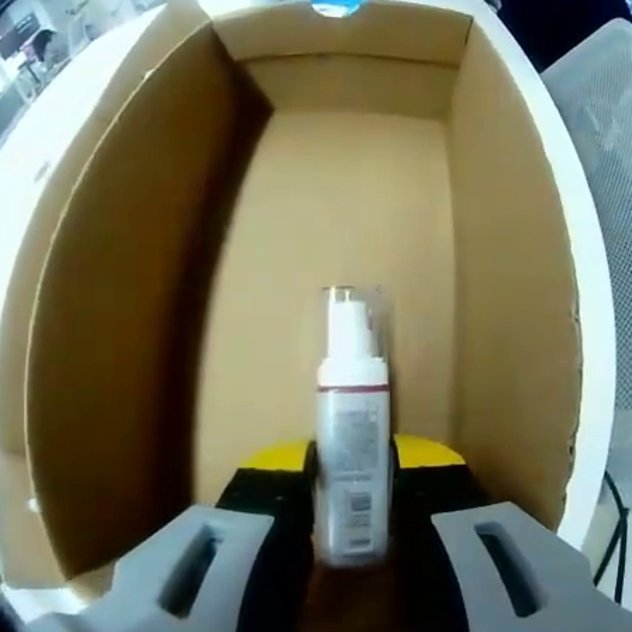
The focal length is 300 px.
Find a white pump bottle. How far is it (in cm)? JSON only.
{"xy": [352, 444], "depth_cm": 9.8}
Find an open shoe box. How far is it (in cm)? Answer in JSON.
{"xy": [117, 324], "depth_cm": 9.4}
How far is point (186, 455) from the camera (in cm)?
12.3
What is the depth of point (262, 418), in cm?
13.0
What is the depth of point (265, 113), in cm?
17.8
